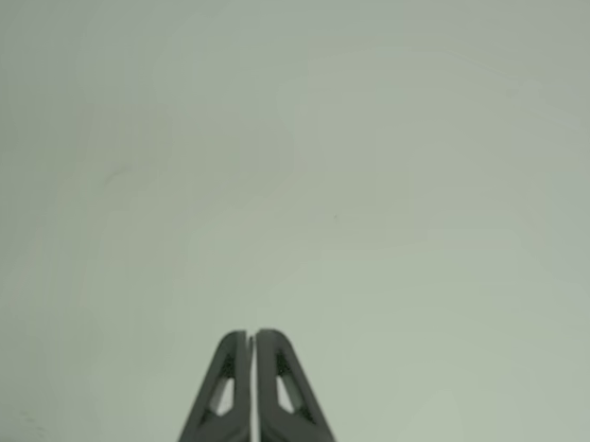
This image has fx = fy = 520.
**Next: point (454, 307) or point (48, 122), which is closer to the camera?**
The nearer one is point (48, 122).

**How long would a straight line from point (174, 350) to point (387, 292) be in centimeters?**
It's about 28.2 cm.

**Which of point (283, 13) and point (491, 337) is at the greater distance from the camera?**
The more distant is point (491, 337).

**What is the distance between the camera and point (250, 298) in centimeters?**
Looks like 63.2 cm.

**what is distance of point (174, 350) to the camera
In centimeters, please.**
The camera is 65.1 cm from point (174, 350).

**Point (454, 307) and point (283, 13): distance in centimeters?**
I'd say 39.6 cm.

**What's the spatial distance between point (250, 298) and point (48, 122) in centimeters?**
I get 29.9 cm.

